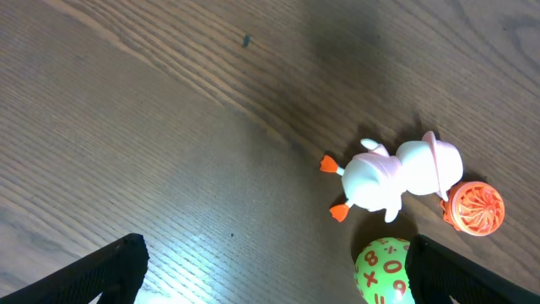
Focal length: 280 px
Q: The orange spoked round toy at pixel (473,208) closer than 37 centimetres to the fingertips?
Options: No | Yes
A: Yes
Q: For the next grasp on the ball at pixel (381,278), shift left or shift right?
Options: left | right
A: right
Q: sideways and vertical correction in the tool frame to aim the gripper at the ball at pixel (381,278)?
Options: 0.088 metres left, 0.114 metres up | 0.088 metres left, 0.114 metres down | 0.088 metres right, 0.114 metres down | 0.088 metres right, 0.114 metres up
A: 0.088 metres right, 0.114 metres down
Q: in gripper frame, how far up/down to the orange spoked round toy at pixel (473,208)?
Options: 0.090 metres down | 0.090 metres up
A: 0.090 metres down
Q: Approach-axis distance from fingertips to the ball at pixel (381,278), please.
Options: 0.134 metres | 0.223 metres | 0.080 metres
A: 0.080 metres
